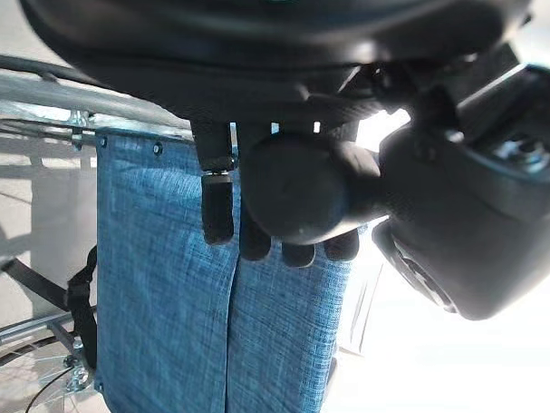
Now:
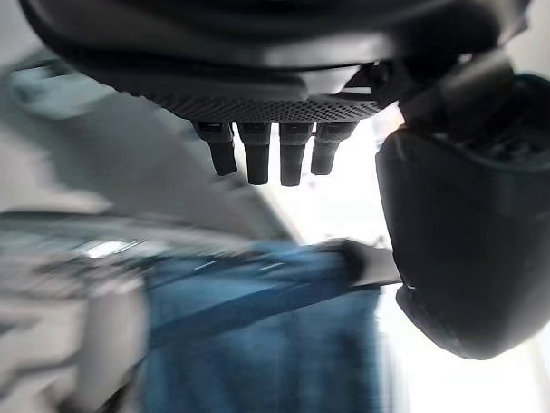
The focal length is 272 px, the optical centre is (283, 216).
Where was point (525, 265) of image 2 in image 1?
on the gripper
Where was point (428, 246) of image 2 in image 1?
on the gripper
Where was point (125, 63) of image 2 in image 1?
on the gripper
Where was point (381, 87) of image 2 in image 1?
on the gripper
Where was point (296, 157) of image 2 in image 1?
moved
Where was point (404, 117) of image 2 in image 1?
on the gripper
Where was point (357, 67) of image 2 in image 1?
on the gripper
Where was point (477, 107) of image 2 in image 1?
on the gripper
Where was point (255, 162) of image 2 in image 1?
on the gripper
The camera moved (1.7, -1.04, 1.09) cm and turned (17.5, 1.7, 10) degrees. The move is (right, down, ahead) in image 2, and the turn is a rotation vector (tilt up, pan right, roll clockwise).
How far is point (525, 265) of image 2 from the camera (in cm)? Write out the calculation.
Same point in image 1: it moves with the camera, so can't triangulate
Depth ~ 5.8 cm
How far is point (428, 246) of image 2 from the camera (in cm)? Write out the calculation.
Same point in image 1: it moves with the camera, so can't triangulate
Depth ~ 7.4 cm
